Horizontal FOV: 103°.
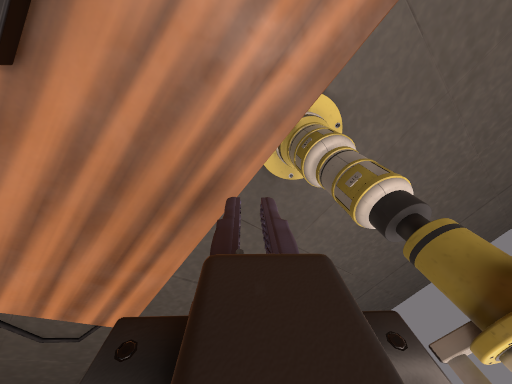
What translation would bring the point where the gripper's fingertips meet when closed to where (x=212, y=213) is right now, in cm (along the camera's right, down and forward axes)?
(-4.9, 1.5, 8.0)

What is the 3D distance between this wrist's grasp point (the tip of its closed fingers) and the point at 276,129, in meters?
0.091

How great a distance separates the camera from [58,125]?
170 millimetres

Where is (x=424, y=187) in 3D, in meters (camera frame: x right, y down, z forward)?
(1.142, -0.031, 1.374)

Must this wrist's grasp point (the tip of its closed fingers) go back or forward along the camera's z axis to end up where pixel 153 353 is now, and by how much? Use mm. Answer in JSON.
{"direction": "back", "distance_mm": 121}

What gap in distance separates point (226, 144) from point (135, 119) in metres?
0.083

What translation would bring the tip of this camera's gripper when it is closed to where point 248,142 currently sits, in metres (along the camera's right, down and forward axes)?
(-0.003, -0.063, 0.043)

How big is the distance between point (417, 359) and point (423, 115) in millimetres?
1409

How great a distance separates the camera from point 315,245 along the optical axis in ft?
4.774

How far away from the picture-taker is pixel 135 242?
24.7 centimetres

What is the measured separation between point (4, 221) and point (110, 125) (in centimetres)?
15.3

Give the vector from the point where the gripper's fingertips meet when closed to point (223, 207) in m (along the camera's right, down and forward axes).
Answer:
(-0.035, 0.007, 0.079)

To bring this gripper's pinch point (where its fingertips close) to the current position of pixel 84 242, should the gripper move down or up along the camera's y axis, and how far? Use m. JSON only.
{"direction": "down", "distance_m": 0.046}

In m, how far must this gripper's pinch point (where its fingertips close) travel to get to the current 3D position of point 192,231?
0.123

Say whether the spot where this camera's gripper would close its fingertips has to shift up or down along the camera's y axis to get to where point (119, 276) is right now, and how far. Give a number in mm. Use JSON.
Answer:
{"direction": "down", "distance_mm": 101}

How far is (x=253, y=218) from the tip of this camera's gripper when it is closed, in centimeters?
104.8

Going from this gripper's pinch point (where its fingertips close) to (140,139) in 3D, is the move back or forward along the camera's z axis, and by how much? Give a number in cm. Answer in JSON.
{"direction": "forward", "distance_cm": 2.0}

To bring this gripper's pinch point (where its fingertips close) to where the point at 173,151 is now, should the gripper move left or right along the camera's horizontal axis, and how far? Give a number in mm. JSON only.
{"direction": "left", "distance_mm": 77}

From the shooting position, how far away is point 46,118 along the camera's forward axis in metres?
0.166

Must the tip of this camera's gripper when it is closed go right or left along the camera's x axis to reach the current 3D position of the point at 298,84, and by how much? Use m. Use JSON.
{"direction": "right", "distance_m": 0.045}
